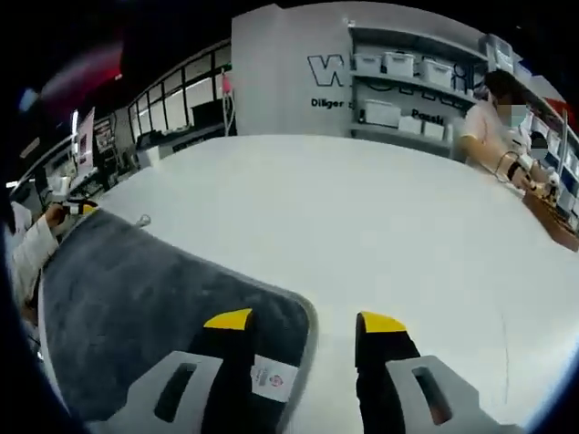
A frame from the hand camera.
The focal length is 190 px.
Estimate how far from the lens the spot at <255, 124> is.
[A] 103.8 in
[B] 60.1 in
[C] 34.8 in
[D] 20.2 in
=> A
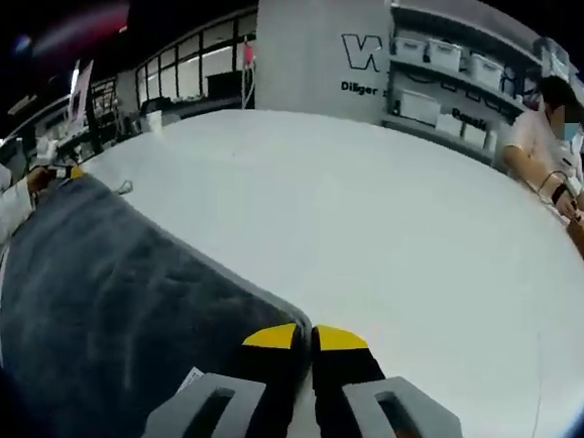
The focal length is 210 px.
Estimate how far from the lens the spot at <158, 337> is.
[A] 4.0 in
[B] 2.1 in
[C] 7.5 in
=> A
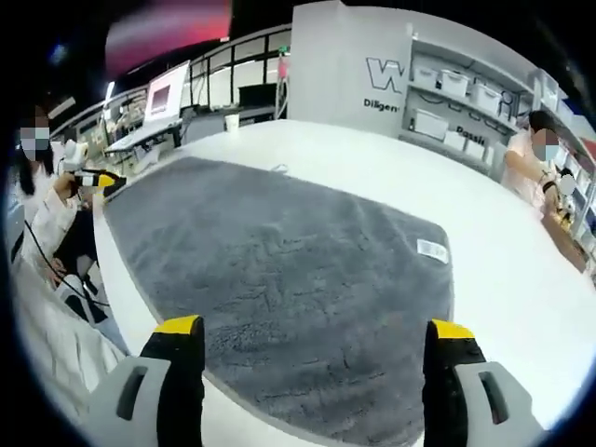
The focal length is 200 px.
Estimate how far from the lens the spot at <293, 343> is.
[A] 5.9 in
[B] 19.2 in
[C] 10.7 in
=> A
